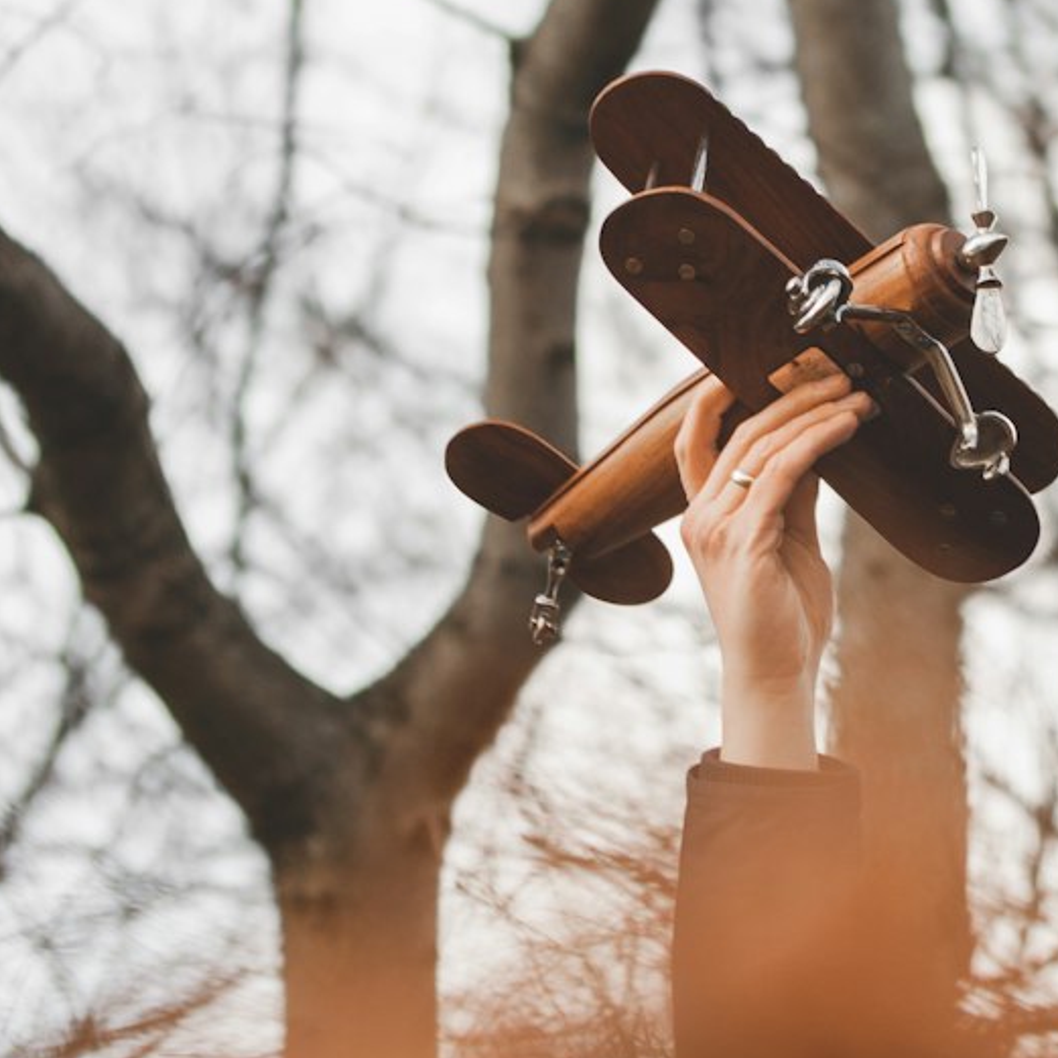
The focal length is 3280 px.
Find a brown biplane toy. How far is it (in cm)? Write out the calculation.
Position in the image: (754, 329)
Endpoints: (468, 427), (1052, 415)
Size in pixels = √((1052 − 468)² + (427 − 415)²) = 584 px
Actual size ≈ 24.4 cm
Distance from the camera = focal length × actual size / size in pixels = 3280 × 24.4 / 584 = 137.0 cm
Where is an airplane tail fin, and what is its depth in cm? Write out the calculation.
Position in the image: (526, 492)
Endpoints: (453, 433), (660, 591)
Size in pixels = √((660 − 453)² + (591 − 433)²) = 260 px
Actual size ≈ 12.2 cm
Distance from the camera = focal length × actual size / size in pixels = 3280 × 12.2 / 260 = 153.9 cm
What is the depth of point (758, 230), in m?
1.362
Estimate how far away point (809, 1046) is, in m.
1.104
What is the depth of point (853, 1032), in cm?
110.7
